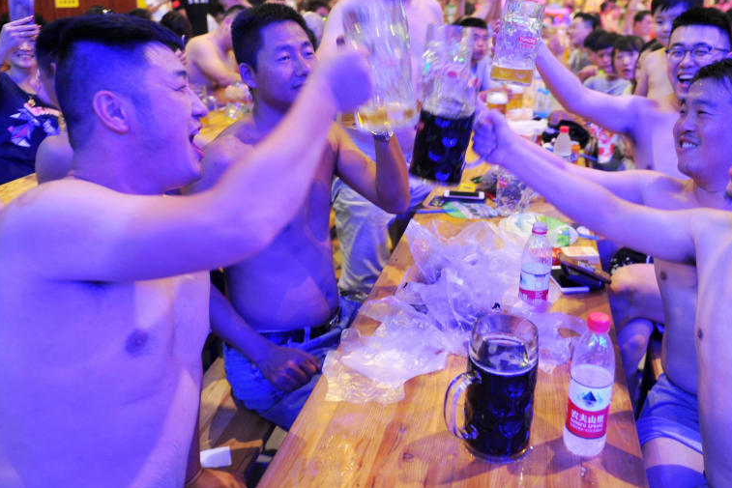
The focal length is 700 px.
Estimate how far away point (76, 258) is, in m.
0.80
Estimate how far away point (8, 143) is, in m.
2.26
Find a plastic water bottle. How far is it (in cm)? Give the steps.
Location: (591, 387)
Edge pixels: (583, 455), (599, 312)
Size in pixels = √((599 − 583)² + (455 − 312)²) = 144 px
Physical size ≈ 19.4 cm
Distance = focal length × physical size / size in pixels = 700 × 19.4 / 144 = 94.3 cm
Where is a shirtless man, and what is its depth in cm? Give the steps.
Location: (302, 244)
Edge pixels: (281, 427), (293, 10)
Size in pixels = √((293 − 281)² + (427 − 10)²) = 417 px
Physical size ≈ 84.0 cm
Distance = focal length × physical size / size in pixels = 700 × 84.0 / 417 = 141.0 cm
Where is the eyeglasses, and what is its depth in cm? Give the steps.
Location: (693, 51)
Edge pixels: (665, 53), (728, 49)
Size in pixels = √((728 − 665)² + (53 − 49)²) = 63 px
Physical size ≈ 14.8 cm
Distance = focal length × physical size / size in pixels = 700 × 14.8 / 63 = 164.4 cm
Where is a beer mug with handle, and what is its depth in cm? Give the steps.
Location: (445, 106)
Edge pixels: (437, 184), (451, 25)
Size in pixels = √((451 − 437)² + (184 − 25)²) = 160 px
Physical size ≈ 23.1 cm
Distance = focal length × physical size / size in pixels = 700 × 23.1 / 160 = 101.1 cm
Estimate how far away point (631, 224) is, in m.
1.19
